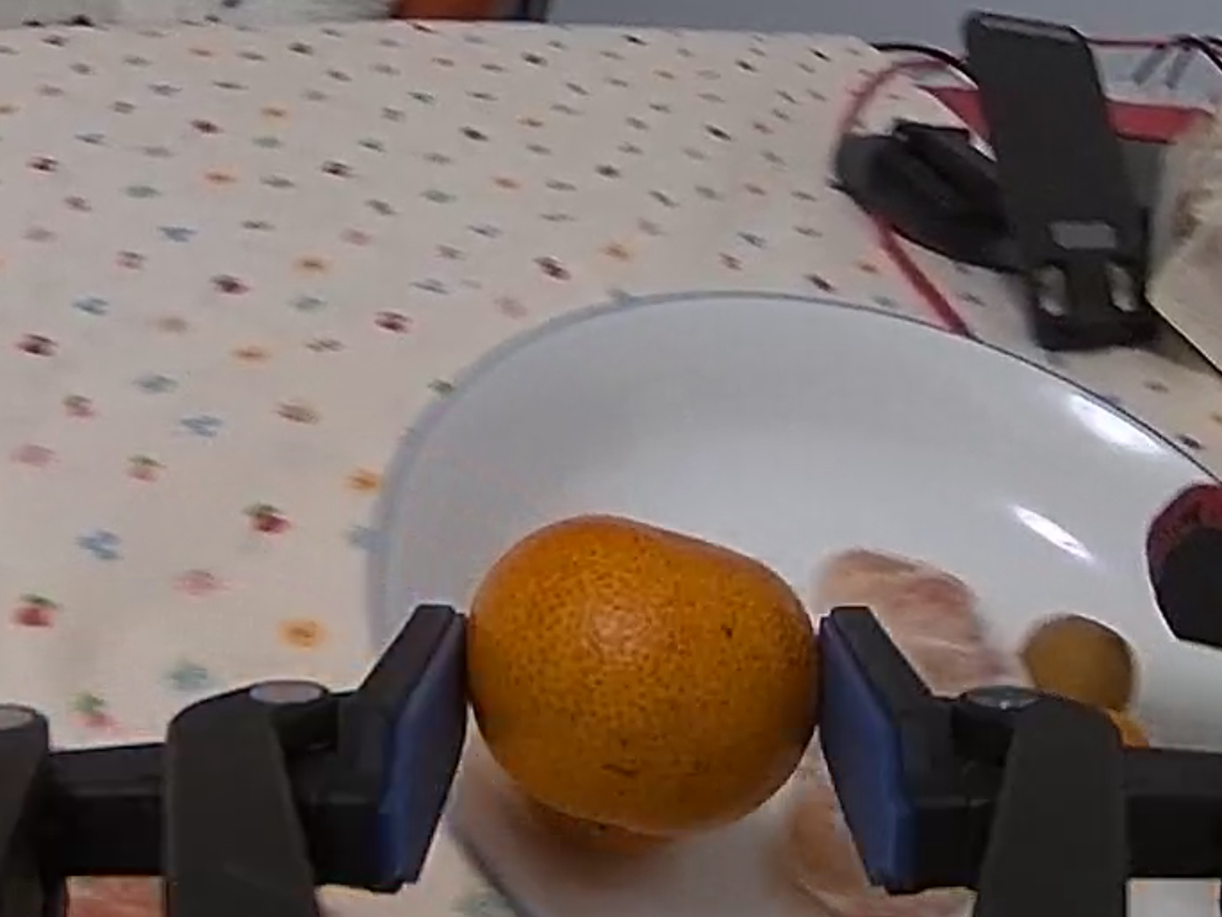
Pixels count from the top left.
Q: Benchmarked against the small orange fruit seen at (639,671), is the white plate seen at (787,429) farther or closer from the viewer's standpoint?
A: farther
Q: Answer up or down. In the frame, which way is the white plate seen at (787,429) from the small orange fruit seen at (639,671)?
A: up
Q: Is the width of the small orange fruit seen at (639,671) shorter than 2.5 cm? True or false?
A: False.
